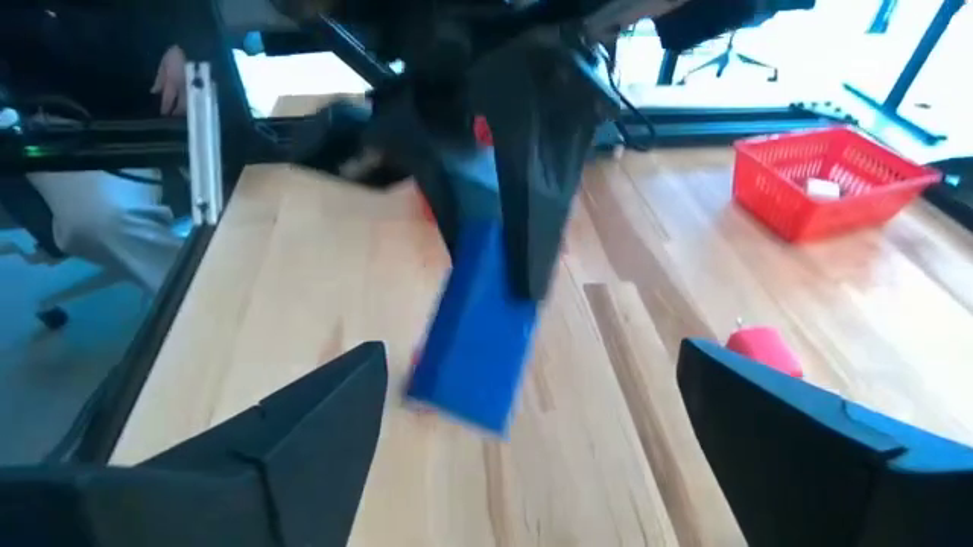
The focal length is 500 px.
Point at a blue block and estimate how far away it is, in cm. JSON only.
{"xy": [467, 373], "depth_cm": 14.5}
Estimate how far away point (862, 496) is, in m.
0.061
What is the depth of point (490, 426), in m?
0.147
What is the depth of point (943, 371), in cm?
35.5
